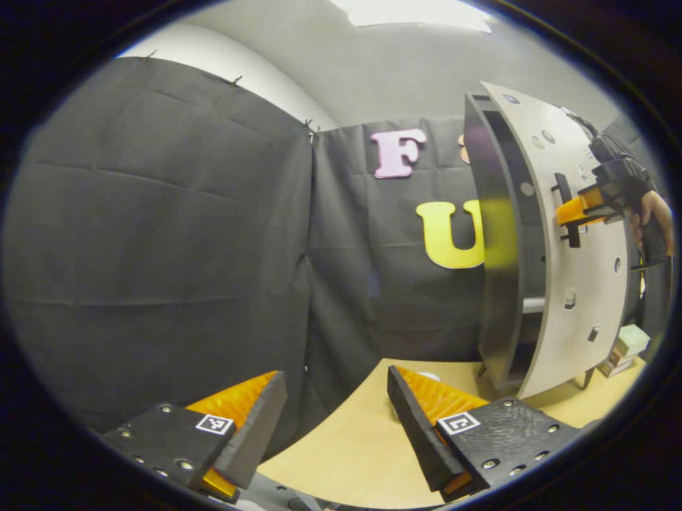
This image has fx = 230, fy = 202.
- point (307,133) ↔ the cabinet located at (497,241) distance: 126.9 centimeters
- the cabinet located at (497,241) z distance from camera: 51.6 centimeters
- depth separation point (178,297) to point (455,240): 35.2 centimeters
- Euclidean distance point (184,299) to point (222,400): 60.2 centimeters
- range to point (222,400): 8.7 centimeters
